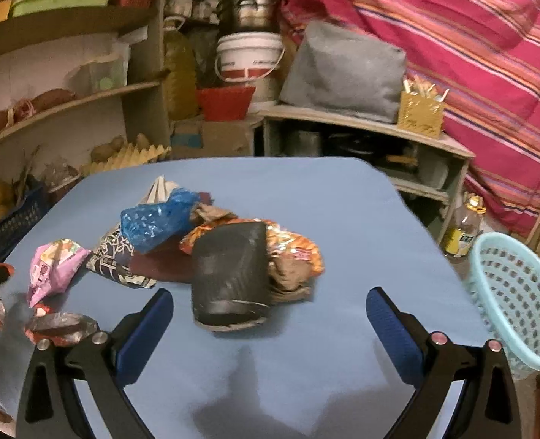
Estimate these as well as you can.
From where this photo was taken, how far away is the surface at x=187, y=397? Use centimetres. That's 12.7 centimetres.
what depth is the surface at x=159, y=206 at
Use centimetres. The camera is 21.1 centimetres from the surface at x=159, y=206.
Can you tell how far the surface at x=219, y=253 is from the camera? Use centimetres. Its depth is about 16.8 centimetres.
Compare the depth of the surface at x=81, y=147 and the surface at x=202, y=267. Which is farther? The surface at x=81, y=147, by depth.
